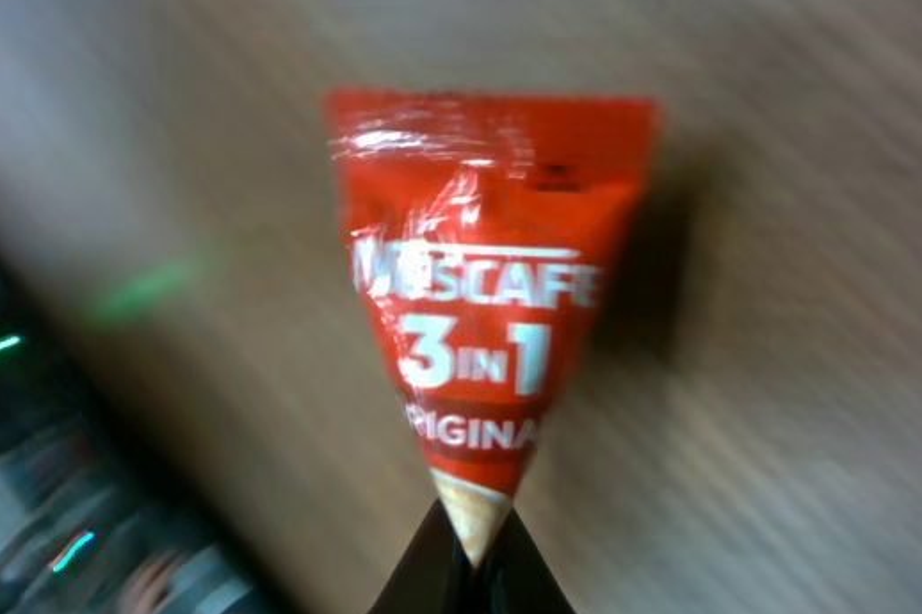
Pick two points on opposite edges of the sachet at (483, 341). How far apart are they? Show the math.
Physical span: about 5.6 cm
Opposite edges: (477, 561), (491, 95)
Span in the image = sqrt((491 - 477)^2 + (561 - 95)^2) = 466 px
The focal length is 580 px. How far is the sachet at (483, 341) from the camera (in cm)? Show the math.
Distance from the camera = focal length * physical span / span in the image = 580 * 5.6 / 466 = 7.0 cm
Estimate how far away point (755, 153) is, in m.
0.07
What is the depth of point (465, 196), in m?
0.06
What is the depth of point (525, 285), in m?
0.07
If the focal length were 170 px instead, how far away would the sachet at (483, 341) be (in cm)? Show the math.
Distance from the camera = focal length * physical span / span in the image = 170 * 5.6 / 466 = 2.0 cm
